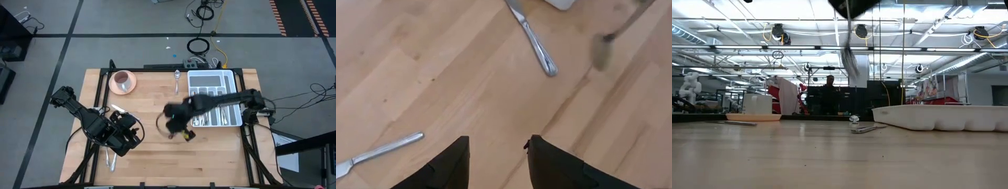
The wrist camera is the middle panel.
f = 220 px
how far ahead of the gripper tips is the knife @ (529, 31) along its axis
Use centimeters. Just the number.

31.4

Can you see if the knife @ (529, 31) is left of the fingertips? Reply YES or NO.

NO

